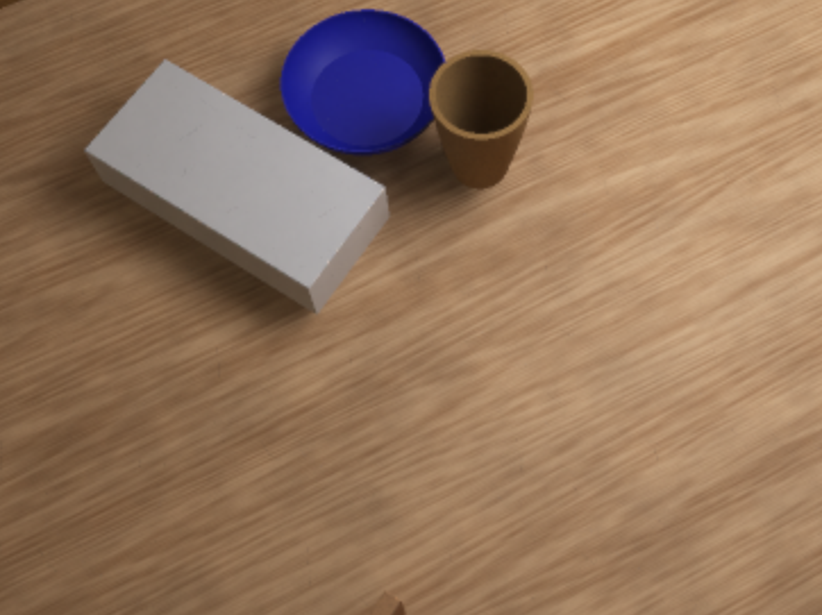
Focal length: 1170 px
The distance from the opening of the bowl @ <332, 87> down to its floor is 2.6 centimeters.
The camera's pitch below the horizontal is 69 degrees.
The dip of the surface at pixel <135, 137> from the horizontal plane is 0 degrees.
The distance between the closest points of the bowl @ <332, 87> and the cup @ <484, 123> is 1.2 centimeters.
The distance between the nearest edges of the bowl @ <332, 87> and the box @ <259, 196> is 0.9 centimeters.
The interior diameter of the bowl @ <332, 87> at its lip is 11.9 centimeters.
